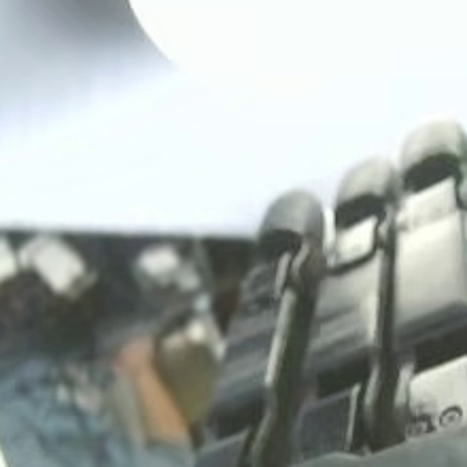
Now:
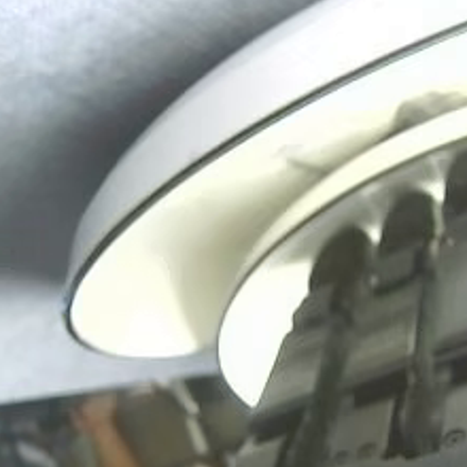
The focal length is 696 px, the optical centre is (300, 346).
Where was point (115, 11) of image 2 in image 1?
out of view
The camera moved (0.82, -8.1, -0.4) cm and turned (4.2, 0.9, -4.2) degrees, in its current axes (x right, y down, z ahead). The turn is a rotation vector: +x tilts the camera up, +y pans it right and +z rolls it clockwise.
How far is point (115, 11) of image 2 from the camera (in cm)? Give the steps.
Same point in image 1: out of view, so can't triangulate
Estimated depth ≈ 10.9 cm
